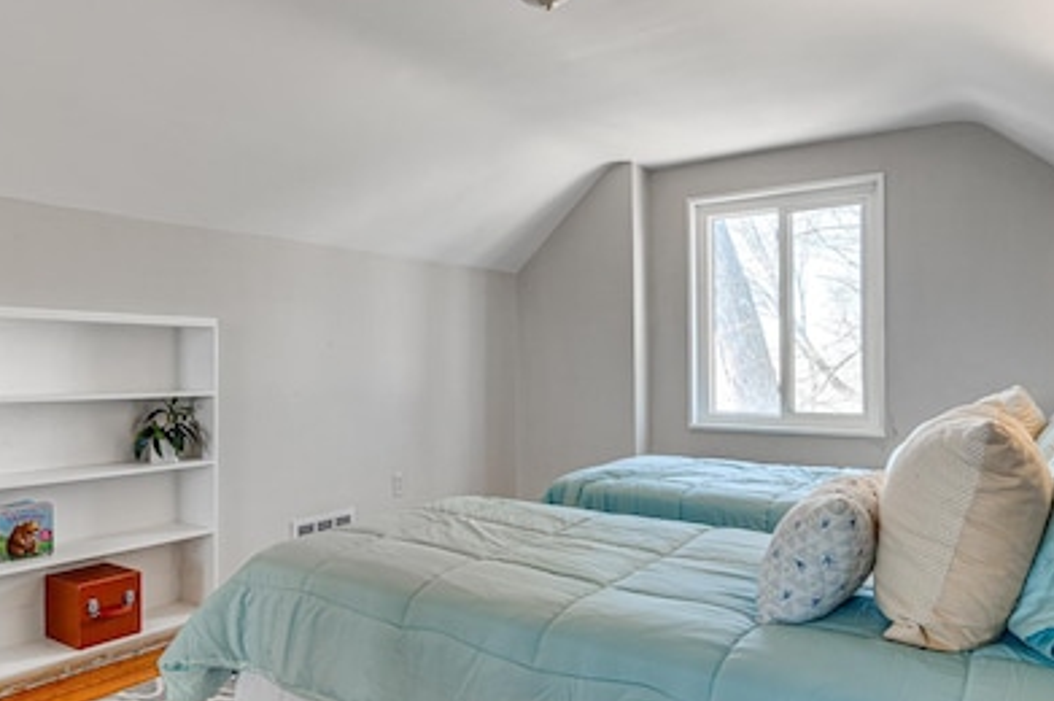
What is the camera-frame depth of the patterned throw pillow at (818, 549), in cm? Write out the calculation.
Edges: (822, 482), (822, 617)
True size parallel to the image plane ≈ 25.5 cm
Size in the image = 617 − 482 = 135 px
Focal length ≈ 810 px
Depth = focal length × true size / size in the image = 810 × 25.5 / 135 = 153.0 cm
